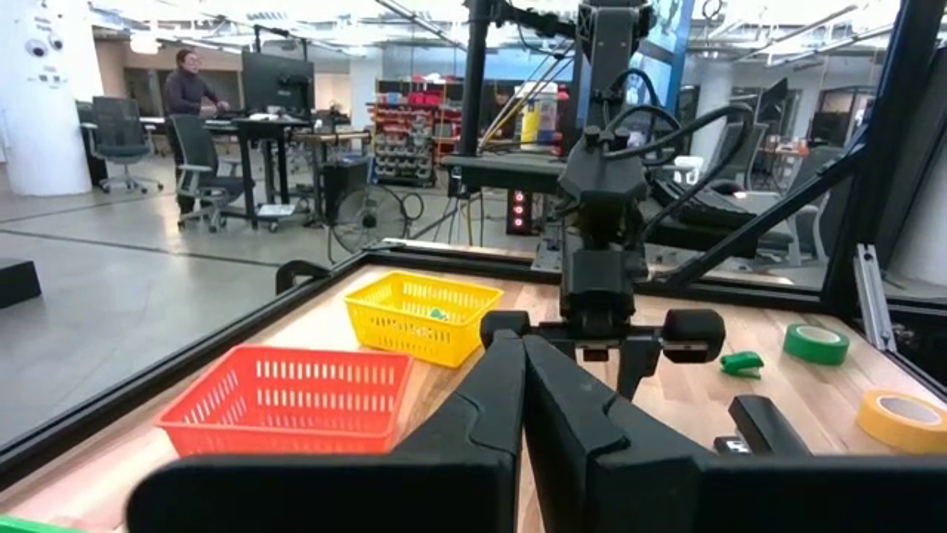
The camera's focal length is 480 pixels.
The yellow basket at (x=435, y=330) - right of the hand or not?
Nope
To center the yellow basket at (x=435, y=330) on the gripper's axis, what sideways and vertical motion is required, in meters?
You'd move 0.057 m left and 0.181 m down.
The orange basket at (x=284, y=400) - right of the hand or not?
Nope
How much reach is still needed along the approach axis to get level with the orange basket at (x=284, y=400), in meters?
0.258 m forward.
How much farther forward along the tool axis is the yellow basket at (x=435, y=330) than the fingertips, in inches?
Something like 14.5 in.
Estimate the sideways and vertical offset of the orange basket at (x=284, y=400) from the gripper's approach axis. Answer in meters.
Move the gripper 0.180 m left and 0.194 m down.
